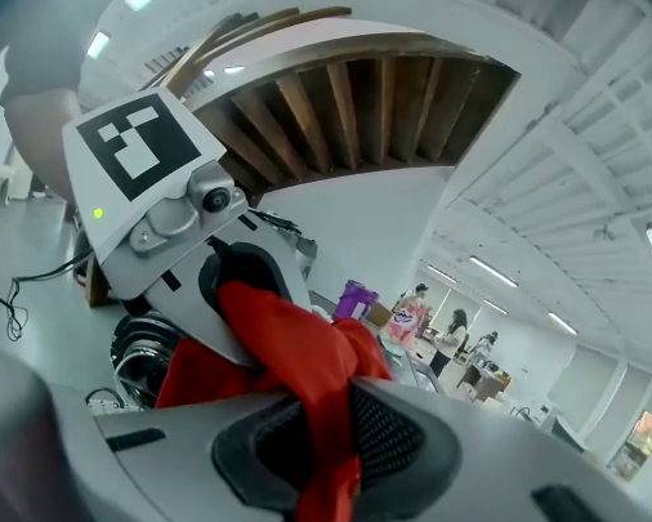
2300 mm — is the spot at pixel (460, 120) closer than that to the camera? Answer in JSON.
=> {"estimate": true}
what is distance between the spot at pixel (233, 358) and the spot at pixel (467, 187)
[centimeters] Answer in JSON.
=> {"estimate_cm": 228.5}
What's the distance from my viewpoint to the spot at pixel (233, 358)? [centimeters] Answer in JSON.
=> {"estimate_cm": 9.3}
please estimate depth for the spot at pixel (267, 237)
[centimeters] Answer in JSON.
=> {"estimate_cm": 14.5}
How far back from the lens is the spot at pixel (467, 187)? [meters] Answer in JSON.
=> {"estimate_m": 1.638}
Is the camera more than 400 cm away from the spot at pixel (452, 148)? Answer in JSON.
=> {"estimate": false}
